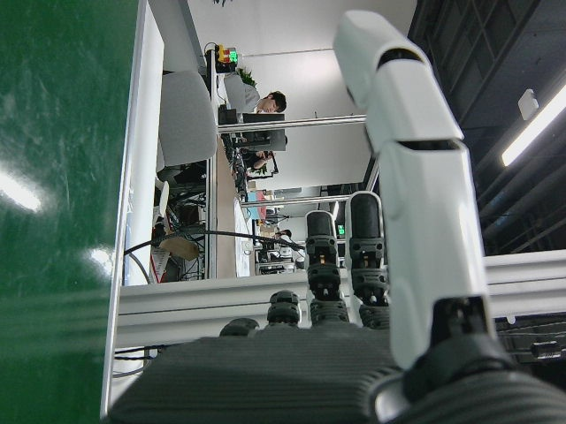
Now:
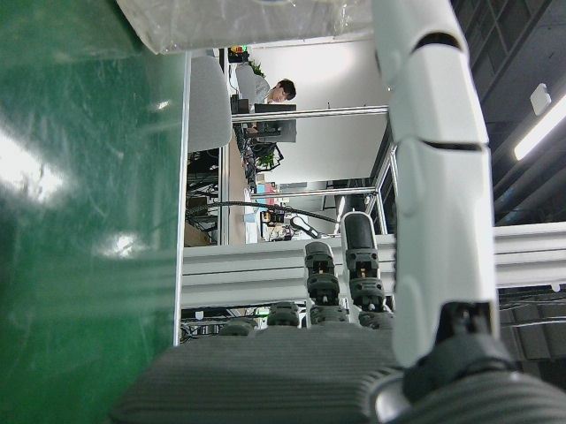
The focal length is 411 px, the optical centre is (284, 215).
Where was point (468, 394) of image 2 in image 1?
on the gripper
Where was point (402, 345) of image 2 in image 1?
on the gripper
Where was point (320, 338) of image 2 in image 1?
on the gripper
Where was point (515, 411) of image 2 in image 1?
on the gripper
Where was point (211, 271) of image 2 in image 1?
[165, 309]
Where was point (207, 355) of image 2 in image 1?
on the gripper
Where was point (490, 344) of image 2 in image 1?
on the gripper
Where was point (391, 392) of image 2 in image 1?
on the gripper
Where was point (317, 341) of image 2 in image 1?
on the gripper
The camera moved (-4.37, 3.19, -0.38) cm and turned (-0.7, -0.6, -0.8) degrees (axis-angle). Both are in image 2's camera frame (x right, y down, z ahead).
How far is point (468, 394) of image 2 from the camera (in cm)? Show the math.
In image 1: it moves with the camera, so can't triangulate
Estimated depth ~ 6.9 cm
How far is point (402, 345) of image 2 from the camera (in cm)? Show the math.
In image 1: it moves with the camera, so can't triangulate
Estimated depth ~ 8.1 cm
